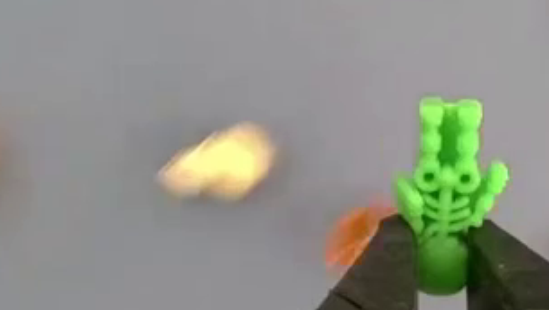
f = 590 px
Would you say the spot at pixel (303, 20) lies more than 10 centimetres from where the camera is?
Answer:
Yes
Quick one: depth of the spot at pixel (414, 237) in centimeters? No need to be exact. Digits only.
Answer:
9
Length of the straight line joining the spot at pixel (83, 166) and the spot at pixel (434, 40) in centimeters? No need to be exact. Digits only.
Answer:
10
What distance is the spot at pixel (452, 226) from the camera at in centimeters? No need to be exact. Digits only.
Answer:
10
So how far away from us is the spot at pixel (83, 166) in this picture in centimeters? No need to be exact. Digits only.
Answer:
16
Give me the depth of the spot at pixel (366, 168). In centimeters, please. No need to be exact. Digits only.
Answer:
17
